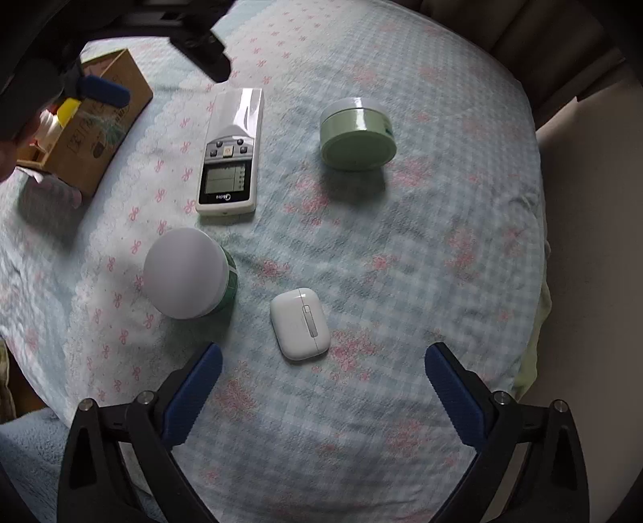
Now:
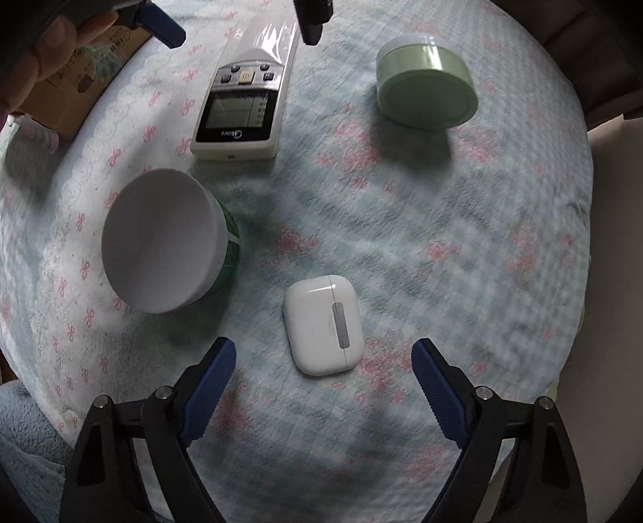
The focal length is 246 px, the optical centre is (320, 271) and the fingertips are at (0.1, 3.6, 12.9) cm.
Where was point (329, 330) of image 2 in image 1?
[302, 327]
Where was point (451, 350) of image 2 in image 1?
[404, 336]
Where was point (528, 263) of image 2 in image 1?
[468, 259]
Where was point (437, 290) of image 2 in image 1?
[383, 290]
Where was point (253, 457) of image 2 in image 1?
[258, 435]
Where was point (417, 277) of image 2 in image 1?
[365, 283]
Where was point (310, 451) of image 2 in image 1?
[302, 425]
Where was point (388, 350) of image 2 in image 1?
[350, 339]
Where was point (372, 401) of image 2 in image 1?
[344, 380]
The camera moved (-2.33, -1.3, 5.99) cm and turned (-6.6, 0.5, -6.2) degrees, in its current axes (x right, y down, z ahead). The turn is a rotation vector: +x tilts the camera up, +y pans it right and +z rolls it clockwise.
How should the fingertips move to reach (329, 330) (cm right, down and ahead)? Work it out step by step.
Match in image 1: (302, 327)
Lens distortion: small
Corrected for the turn = (302, 327) rotated by (6.6, -0.5, 6.2) degrees = (296, 296)
Disparity in y = 296 - 330 = -34 px
Pixels from centre = 296 - 271 = 25 px
Depth = (focal length × move down - pixels from centre × move ahead) / disparity = (246 × (-1.3) - 25 × 5.99) / (-34) = (-319.8 - 149.75) / (-34) = -469.55 / (-34) = 13.8 cm
Right of the camera = (x - centre x) × depth / focal length = (329 - 320) × 13.8 / 246 = 0.5 cm
Down from the camera = (y - centre y) × depth / focal length = (330 - 271) × 13.8 / 246 = 3.3 cm
Offset = (right, down, depth) - fingertips = (0.5, 3.3, 13.8) - (0.1, 3.6, 12.9) = (0.4, -0.3, 0.9) cm
Would closing now pinch that exact spot? maybe
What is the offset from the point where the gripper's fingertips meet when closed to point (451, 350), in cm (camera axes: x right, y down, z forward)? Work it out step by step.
Match in image 1: (404, 336)
Lens distortion: too large to triangulate
Depth by eye ≈ 13.8 cm
Right of the camera ≈ 8.5 cm
Down from the camera ≈ 5.1 cm
Offset = (right, down, depth) - fingertips = (8.5, 5.1, 13.8) - (0.1, 3.6, 12.9) = (8.4, 1.5, 0.9) cm
Would closing now pinch that exact spot? no
